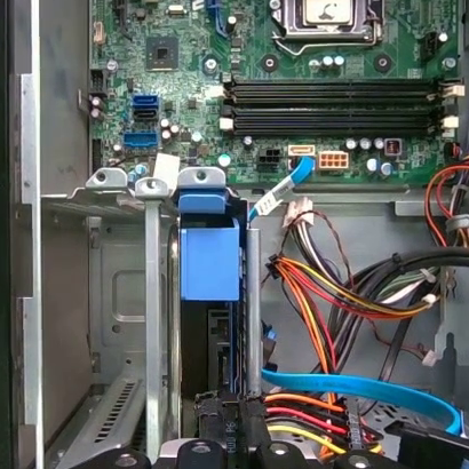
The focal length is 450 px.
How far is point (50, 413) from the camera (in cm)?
22.0
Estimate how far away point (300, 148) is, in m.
0.299
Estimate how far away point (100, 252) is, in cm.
32.2
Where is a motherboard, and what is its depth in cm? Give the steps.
Pixel: (243, 69)
Edges: (90, 74), (458, 74)
Apparent size = 458 − 90 = 368 px
Physical size ≈ 24.6 cm
Distance = focal length × physical size / apparent size = 450 × 24.6 / 368 = 30.1 cm
